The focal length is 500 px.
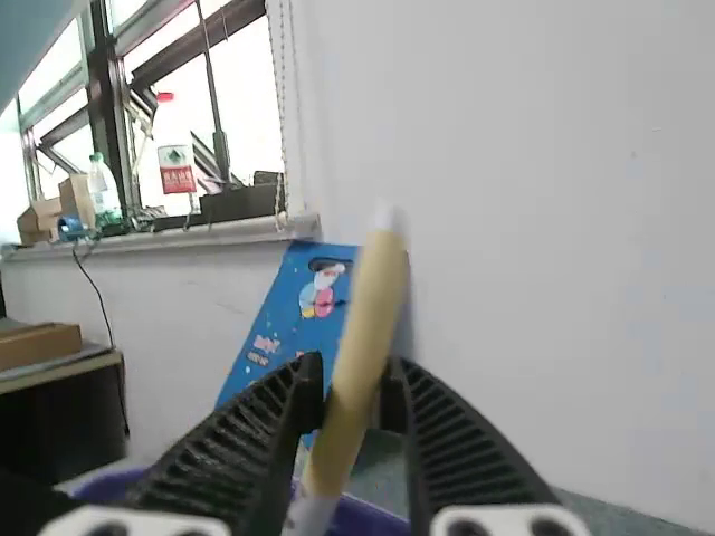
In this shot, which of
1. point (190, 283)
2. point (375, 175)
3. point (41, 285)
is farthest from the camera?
point (41, 285)

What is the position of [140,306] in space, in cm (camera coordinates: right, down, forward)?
(-43.4, 7.2, 96.2)

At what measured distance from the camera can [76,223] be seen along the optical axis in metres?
1.216

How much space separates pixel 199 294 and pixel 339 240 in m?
0.329

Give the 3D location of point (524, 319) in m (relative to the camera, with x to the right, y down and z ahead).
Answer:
(0.141, 0.046, 0.456)

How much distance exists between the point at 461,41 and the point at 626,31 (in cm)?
14.2

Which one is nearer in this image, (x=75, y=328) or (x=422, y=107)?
(x=422, y=107)

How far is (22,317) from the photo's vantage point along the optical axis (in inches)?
59.64

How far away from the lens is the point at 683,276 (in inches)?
14.51

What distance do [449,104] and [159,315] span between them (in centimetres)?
67.7

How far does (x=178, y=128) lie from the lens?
2.868 ft

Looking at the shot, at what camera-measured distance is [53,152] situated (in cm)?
163.8

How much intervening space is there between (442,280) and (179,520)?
45.1 cm

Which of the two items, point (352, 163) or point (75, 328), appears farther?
point (75, 328)

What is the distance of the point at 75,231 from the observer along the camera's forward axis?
1208 mm

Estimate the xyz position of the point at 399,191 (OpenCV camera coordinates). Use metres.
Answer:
(0.033, -0.081, 0.529)

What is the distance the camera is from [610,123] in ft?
1.269

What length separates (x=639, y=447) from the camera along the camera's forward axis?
40.7 cm

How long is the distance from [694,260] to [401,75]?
1.028 feet

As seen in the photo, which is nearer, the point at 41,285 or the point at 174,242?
the point at 174,242

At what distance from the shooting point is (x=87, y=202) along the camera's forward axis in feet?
3.982

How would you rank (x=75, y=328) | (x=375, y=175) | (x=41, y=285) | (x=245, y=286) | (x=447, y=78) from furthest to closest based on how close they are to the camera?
(x=41, y=285) > (x=75, y=328) > (x=245, y=286) > (x=375, y=175) > (x=447, y=78)

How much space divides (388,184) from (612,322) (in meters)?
0.255
